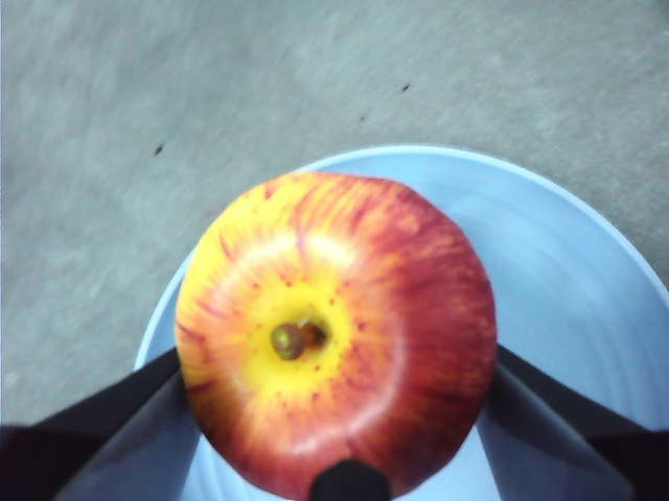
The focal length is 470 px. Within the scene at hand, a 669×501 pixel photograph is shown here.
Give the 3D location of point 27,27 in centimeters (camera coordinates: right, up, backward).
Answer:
(-17.3, 12.2, -25.8)

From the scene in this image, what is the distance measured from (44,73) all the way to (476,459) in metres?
0.280

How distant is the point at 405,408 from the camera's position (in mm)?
93

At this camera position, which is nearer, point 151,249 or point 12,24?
point 151,249

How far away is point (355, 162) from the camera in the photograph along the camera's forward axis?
7.96 inches

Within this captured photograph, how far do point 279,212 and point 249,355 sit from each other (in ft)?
0.104

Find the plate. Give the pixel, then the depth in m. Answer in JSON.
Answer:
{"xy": [585, 293], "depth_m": 0.197}

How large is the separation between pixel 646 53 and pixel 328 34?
15.4 cm

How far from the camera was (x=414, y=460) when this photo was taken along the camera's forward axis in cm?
9.6

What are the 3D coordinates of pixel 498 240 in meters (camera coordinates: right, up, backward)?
(0.068, 0.004, -0.206)

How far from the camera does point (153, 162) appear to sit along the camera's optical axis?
23.0cm

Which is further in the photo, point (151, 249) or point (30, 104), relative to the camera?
point (30, 104)

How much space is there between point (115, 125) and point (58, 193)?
0.043 meters

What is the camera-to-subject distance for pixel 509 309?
198 millimetres

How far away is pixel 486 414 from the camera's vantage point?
0.383 feet

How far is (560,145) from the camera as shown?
21.6 centimetres

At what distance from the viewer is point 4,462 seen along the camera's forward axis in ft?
0.221

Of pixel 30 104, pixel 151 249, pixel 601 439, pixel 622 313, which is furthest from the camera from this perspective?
pixel 30 104
